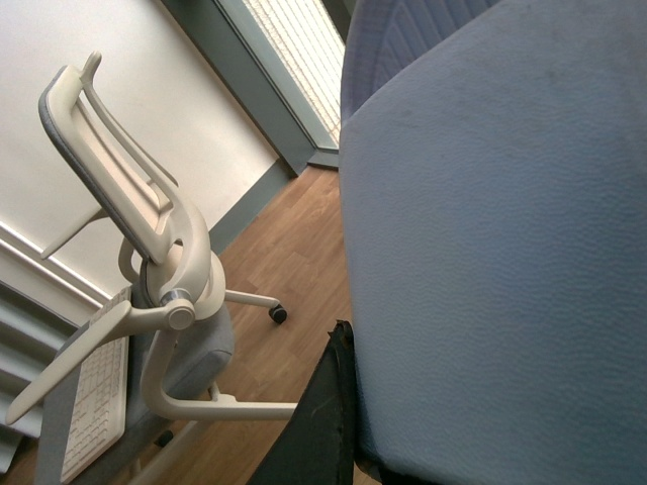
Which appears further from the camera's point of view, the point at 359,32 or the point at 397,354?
the point at 359,32

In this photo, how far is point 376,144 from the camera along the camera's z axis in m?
0.08

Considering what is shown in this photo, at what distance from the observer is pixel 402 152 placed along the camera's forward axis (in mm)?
73

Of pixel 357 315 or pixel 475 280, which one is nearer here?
pixel 475 280

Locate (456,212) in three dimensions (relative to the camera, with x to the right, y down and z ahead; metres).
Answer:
(0.021, -0.006, 0.064)

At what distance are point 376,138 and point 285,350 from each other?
3.221 feet

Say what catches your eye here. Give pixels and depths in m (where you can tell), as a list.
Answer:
- office chair (153, 274)
- pale blue slide (495, 254): 0.060 m

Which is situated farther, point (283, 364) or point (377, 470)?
point (283, 364)

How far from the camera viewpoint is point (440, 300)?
6.6 cm

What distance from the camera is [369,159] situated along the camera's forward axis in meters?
0.08

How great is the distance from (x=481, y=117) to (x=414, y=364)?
42 mm

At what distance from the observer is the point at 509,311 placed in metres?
0.06

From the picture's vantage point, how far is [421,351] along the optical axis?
0.07 metres

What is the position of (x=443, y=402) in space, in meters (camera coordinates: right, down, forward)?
(0.019, 0.024, 0.063)

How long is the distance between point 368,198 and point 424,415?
41 millimetres

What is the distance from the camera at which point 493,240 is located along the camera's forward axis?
0.199 ft

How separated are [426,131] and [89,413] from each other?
0.76 metres

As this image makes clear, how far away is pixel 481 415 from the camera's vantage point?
0.196 feet
